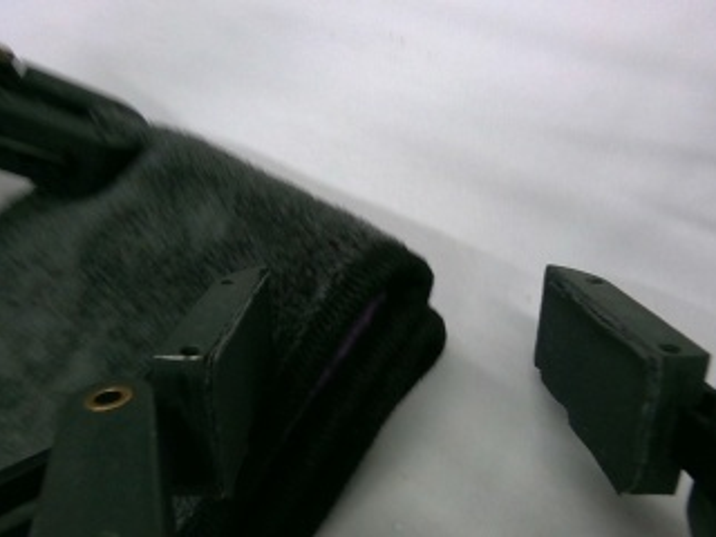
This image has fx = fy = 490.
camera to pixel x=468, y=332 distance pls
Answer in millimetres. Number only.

120

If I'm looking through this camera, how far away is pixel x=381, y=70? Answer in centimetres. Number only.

17.7

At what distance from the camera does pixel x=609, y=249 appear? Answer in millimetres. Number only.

121

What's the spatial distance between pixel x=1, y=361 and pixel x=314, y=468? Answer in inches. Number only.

3.1

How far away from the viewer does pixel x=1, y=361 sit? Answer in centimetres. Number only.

11.1

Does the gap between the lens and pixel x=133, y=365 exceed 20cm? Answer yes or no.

No

